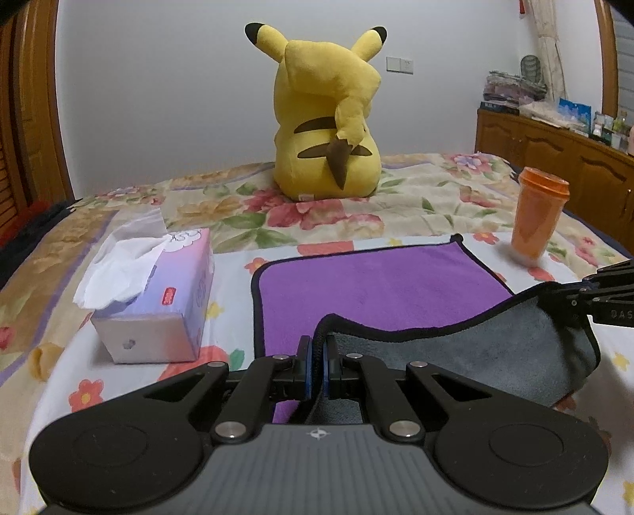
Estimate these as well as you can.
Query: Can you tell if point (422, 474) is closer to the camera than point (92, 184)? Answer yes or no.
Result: Yes
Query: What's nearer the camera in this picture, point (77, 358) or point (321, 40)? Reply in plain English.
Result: Should be point (77, 358).
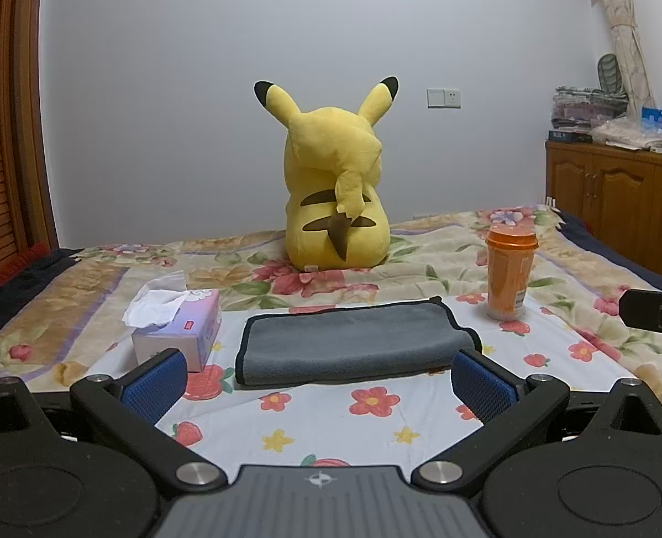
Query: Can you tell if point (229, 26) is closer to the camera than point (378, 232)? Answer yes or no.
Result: No
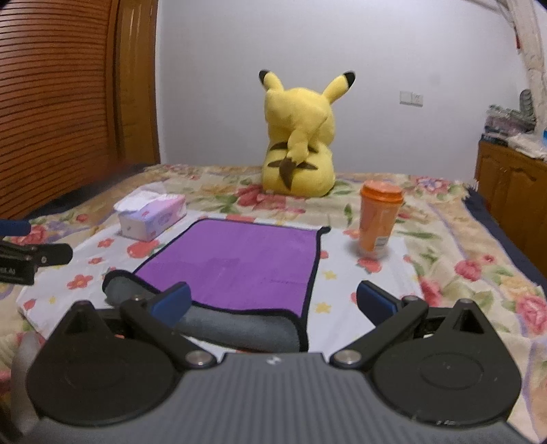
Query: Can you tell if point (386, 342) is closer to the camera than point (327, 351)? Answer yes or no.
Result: Yes
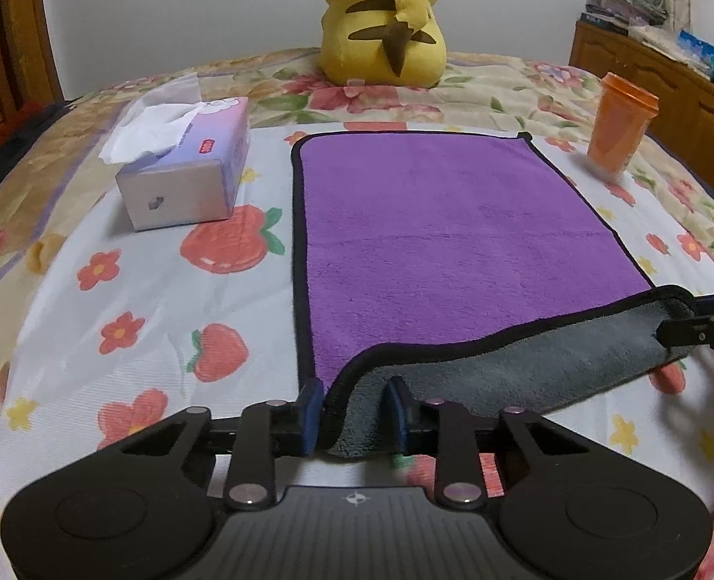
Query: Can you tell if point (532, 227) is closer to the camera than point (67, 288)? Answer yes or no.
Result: No
